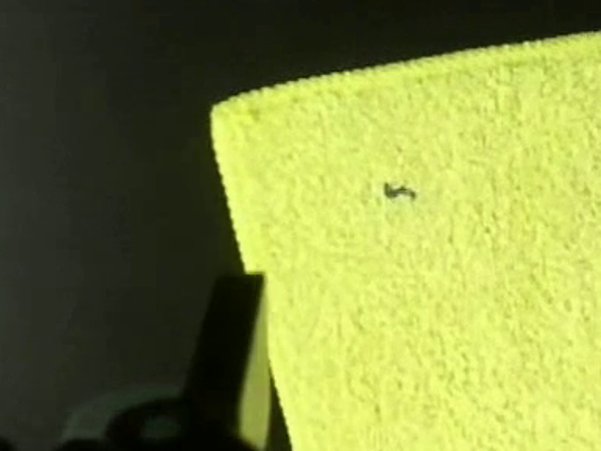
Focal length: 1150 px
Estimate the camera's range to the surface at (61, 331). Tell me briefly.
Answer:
The surface at (61, 331) sits about 32.3 centimeters away.
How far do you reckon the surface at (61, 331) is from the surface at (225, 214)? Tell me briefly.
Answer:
About 5.7 centimeters apart.
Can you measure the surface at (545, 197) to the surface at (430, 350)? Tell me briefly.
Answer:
5.5 centimeters
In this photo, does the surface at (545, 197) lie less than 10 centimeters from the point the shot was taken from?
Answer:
No.
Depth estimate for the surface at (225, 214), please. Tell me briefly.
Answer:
It's about 31.2 centimeters away.
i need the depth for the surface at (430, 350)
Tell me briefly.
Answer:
The camera is 32.5 centimeters from the surface at (430, 350).
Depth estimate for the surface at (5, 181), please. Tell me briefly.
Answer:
Roughly 30.9 centimeters.
